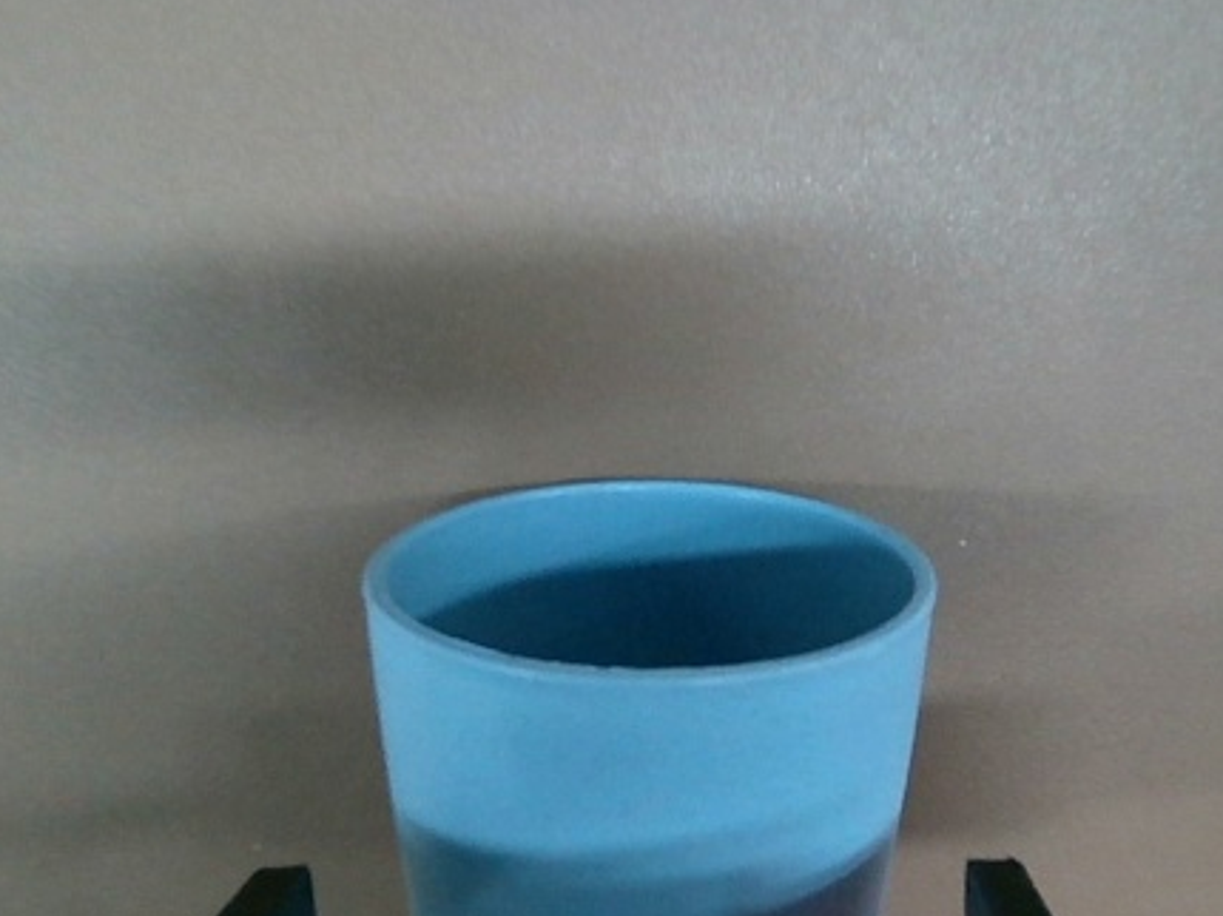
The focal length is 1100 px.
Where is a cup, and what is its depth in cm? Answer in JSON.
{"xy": [647, 684], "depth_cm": 12.8}
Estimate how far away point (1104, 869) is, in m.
0.206
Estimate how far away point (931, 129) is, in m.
0.175
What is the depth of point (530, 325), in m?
0.180
